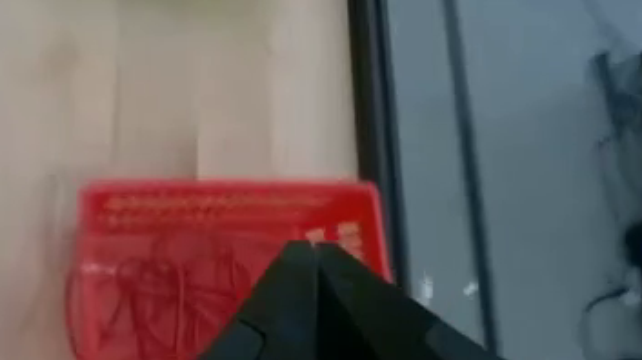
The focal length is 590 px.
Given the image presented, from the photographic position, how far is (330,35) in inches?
15.39

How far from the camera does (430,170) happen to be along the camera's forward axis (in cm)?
167.1

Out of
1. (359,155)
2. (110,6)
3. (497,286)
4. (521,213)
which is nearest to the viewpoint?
(110,6)

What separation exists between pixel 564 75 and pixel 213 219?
216.7cm

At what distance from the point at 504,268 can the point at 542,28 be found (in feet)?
3.105

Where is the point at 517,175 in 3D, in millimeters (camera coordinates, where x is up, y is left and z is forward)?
(16, -600, 1903)

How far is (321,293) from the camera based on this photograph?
0.089m

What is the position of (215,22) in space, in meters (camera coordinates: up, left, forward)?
(0.092, 0.062, 0.338)

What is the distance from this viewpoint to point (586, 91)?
2275mm

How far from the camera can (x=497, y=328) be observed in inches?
66.67

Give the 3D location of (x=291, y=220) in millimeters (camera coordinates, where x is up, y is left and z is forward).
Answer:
(-22, 17, 321)

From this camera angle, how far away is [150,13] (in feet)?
1.027

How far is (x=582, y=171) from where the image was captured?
213.1 cm

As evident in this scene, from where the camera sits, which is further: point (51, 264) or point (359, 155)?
point (359, 155)

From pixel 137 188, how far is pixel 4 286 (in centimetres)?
7.8

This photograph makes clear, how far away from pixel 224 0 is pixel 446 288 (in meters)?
1.374

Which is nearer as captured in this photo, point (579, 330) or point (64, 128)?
point (64, 128)

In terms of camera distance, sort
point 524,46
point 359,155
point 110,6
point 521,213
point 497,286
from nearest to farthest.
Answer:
point 110,6, point 359,155, point 497,286, point 521,213, point 524,46

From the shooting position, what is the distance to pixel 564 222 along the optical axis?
199.7cm

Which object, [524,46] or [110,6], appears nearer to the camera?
[110,6]

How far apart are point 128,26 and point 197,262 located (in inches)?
5.14

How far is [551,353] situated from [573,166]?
0.652 meters

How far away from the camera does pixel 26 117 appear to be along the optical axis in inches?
10.33
